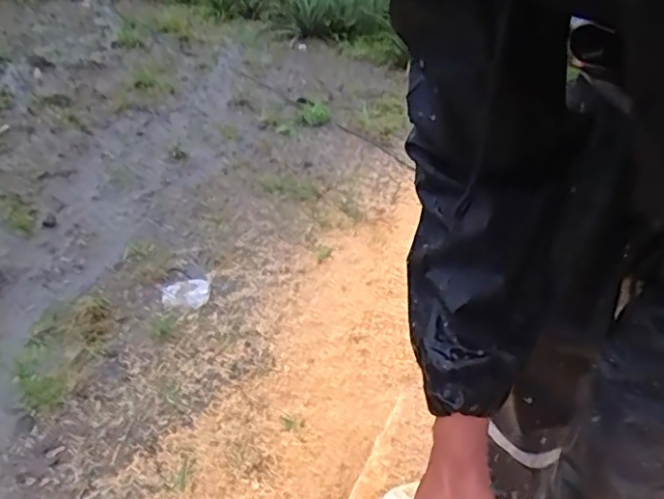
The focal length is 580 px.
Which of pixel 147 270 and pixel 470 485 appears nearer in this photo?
pixel 470 485

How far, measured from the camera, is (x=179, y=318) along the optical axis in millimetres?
1700

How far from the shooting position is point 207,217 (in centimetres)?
225.4

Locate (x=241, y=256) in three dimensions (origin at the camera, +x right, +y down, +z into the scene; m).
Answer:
(-0.313, 0.024, 2.015)

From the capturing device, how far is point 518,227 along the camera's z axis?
453 millimetres

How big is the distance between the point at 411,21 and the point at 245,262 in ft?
5.401

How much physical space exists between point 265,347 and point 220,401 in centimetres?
23.4

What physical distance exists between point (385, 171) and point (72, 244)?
1540 millimetres

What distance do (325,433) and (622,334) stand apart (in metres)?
0.913

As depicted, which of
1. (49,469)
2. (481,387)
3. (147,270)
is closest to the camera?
(481,387)

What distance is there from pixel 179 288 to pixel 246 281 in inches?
8.51

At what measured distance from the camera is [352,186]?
9.015 feet

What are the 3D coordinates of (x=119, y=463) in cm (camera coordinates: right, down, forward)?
(-46.0, 46.3, 123.6)

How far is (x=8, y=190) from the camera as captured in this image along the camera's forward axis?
7.779 feet

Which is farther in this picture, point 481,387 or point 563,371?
point 563,371

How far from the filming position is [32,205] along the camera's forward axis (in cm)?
227.7

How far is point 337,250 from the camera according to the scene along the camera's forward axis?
2.075 m

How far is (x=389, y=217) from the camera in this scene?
7.984ft

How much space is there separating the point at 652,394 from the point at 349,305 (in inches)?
53.10

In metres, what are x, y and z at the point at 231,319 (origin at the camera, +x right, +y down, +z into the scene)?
(-0.298, 0.208, 1.710)

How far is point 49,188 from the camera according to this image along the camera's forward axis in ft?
8.028

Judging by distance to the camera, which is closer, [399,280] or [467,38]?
[467,38]

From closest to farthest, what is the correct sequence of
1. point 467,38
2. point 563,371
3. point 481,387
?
point 467,38
point 481,387
point 563,371
